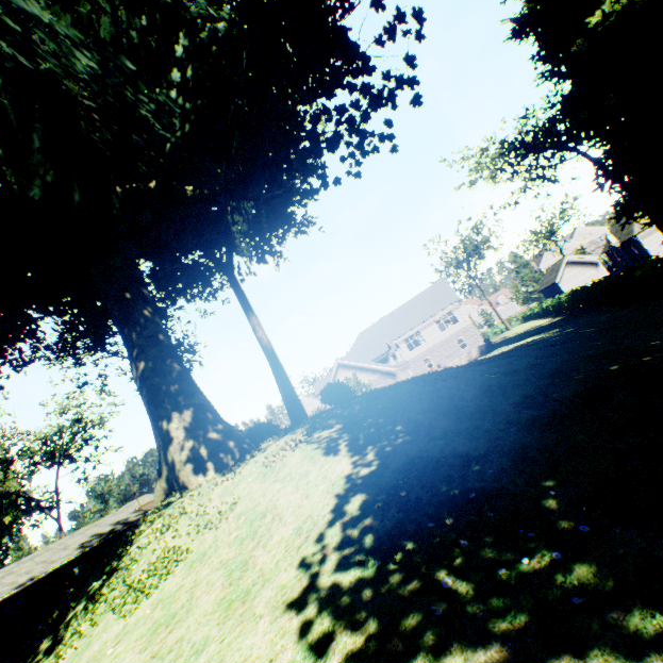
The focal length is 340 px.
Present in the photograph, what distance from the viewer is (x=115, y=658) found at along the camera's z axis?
17.0 feet

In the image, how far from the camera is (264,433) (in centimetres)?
1505

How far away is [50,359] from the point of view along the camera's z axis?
80.8 ft

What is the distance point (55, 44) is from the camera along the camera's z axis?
750 cm

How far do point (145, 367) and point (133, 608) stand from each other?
8107 mm

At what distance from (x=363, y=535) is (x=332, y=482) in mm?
2483

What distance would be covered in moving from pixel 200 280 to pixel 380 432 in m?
24.0

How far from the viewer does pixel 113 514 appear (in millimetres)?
40146

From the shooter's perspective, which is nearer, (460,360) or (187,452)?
(187,452)

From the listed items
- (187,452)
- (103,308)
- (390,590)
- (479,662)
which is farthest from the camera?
(103,308)

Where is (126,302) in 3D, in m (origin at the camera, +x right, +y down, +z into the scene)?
(-7.93, -1.09, 13.18)

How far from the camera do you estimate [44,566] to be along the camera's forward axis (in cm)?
2956

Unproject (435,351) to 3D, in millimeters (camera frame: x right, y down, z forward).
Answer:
(14204, 2838, 46327)

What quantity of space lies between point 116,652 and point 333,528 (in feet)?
12.8

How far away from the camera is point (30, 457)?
42.4 m

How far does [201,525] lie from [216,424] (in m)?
4.93

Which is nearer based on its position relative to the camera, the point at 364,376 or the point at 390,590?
the point at 390,590

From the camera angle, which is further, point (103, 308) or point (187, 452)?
point (103, 308)

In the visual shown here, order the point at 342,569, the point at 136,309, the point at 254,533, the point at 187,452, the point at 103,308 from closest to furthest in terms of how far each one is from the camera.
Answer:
1. the point at 342,569
2. the point at 254,533
3. the point at 187,452
4. the point at 136,309
5. the point at 103,308

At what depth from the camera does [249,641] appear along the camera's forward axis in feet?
12.9

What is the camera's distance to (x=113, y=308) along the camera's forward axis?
1336 centimetres

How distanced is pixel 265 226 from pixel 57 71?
336 inches

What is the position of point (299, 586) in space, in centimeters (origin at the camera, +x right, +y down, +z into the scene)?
(-42, 339, 447)
